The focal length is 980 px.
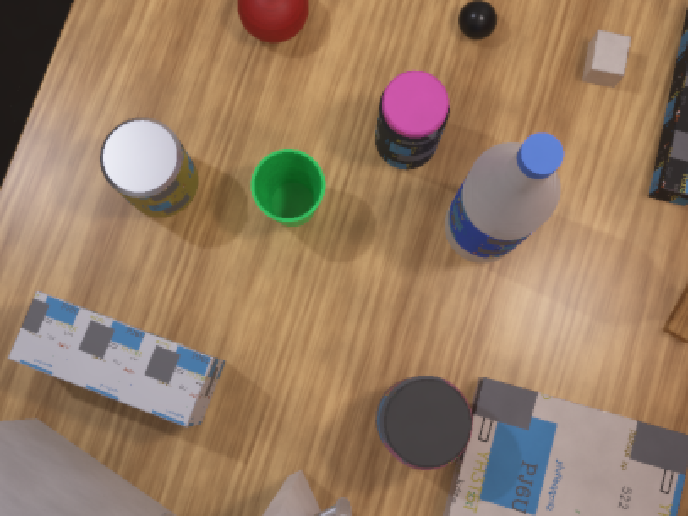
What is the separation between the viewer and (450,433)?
0.832 m

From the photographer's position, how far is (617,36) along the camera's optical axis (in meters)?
0.971

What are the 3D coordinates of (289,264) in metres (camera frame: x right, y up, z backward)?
(-0.054, -0.007, -0.980)

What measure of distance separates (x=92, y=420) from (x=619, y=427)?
502mm

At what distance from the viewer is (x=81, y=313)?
88.0 cm

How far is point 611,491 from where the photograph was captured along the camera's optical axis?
91.1 cm

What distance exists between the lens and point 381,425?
852 millimetres

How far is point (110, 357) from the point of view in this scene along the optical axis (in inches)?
34.42

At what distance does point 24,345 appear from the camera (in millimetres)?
876

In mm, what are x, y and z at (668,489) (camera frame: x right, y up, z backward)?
(300, -214, -912)

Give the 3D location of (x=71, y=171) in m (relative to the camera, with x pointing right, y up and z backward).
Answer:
(-0.274, 0.087, -0.992)

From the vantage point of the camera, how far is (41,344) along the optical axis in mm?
876

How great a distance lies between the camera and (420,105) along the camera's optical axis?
34.04 inches
